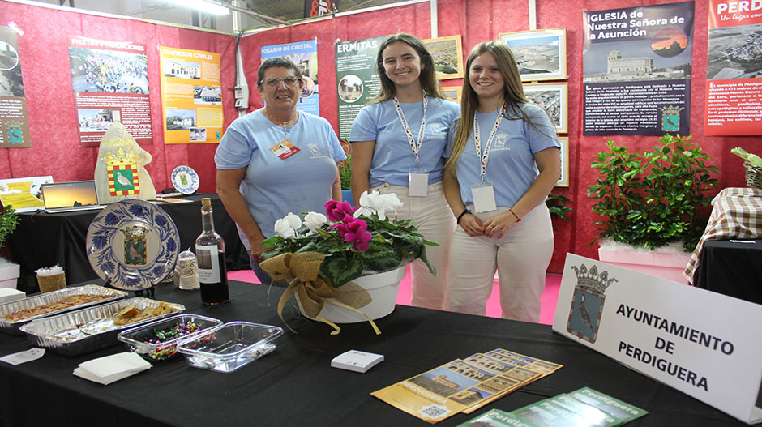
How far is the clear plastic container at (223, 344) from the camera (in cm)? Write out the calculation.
Edges: (188, 364), (279, 327)
Real size ≈ 23.4 cm
Apparent size = √((279 − 188)² + (364 − 327)²) = 98 px
Focal length ≈ 520 px
Distance = focal length × real size / apparent size = 520 × 23.4 / 98 = 124.2 cm
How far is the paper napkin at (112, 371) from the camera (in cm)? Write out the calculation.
Edges: (77, 376), (146, 360)
Real size ≈ 15.3 cm
Apparent size = √((146 − 77)² + (376 − 360)²) = 71 px
Distance = focal length × real size / apparent size = 520 × 15.3 / 71 = 112.1 cm
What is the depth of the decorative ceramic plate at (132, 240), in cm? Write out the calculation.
Edges: (85, 245), (180, 245)
Real size ≈ 30.8 cm
Apparent size = 180 − 85 = 95 px
Distance = focal length × real size / apparent size = 520 × 30.8 / 95 = 168.6 cm
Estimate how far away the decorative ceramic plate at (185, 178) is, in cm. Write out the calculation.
Edges: (184, 165), (184, 194)
Real size ≈ 28.8 cm
Apparent size = 194 − 165 = 29 px
Distance = focal length × real size / apparent size = 520 × 28.8 / 29 = 516.4 cm
